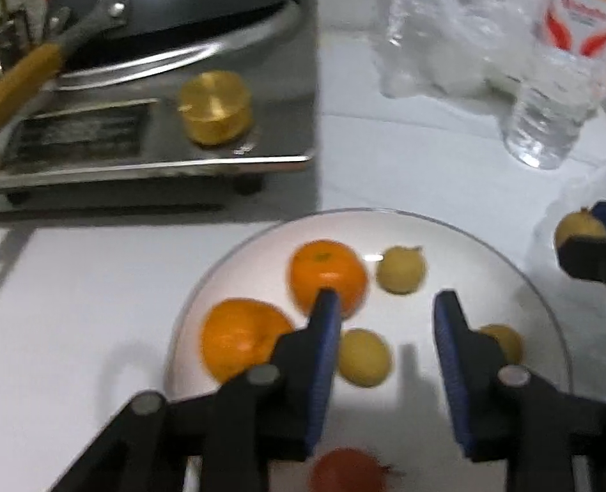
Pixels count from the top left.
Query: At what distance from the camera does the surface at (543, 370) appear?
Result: about 14.8 centimetres
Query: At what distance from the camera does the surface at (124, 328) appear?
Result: about 20.8 centimetres
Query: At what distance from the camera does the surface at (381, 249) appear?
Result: about 21.4 centimetres
